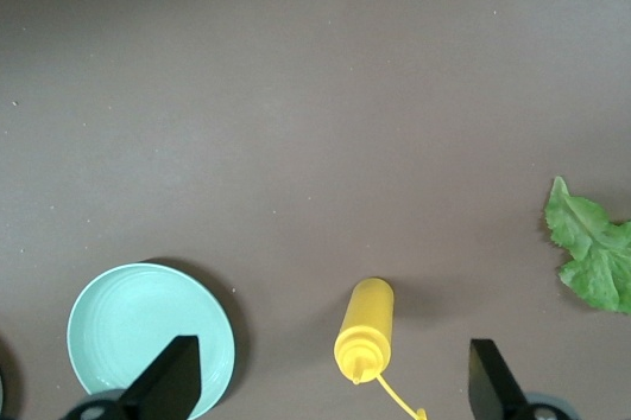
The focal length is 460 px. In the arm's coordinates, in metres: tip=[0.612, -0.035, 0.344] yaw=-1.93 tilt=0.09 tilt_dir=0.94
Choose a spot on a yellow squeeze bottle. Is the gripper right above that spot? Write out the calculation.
Yellow squeeze bottle: at (361, 345)
Spot straight below the gripper: (384, 207)
Error right in the image ≈ -0.013 m
Error up in the image ≈ -0.091 m
Image right, in the arm's axes = (cos(yaw), sin(yaw)) = (cos(-1.93), sin(-1.93)) = (-0.352, -0.936)
Image up, in the arm's axes = (-sin(yaw), cos(yaw)) = (0.936, -0.352)
Move = error right · image right + error up · image up = -0.013 · (-0.352, -0.936) + (-0.091) · (0.936, -0.352) = (-0.081, 0.044) m
New position = tip + move = (0.612, -0.035) + (-0.081, 0.044) = (0.531, 0.009) m
Distance to move = √((-0.081)² + 0.044²) = 0.092 m
Lined up (within 0.02 m)? 0.092 ≥ 0.02, so no
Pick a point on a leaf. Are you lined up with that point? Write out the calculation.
Leaf: at (623, 266)
Spot straight below the gripper: (384, 207)
Error right in the image ≈ 0.253 m
Error up in the image ≈ -0.062 m
Image right, in the arm's axes = (cos(yaw), sin(yaw)) = (cos(-1.93), sin(-1.93)) = (-0.352, -0.936)
Image up, in the arm's axes = (-sin(yaw), cos(yaw)) = (0.936, -0.352)
Move = error right · image right + error up · image up = 0.253 · (-0.352, -0.936) + (-0.062) · (0.936, -0.352) = (-0.147, -0.215) m
New position = tip + move = (0.612, -0.035) + (-0.147, -0.215) = (0.465, -0.250) m
Distance to move = √((-0.147)² + (-0.215)²) = 0.260 m
Lined up (within 0.02 m)? 0.260 ≥ 0.02, so no
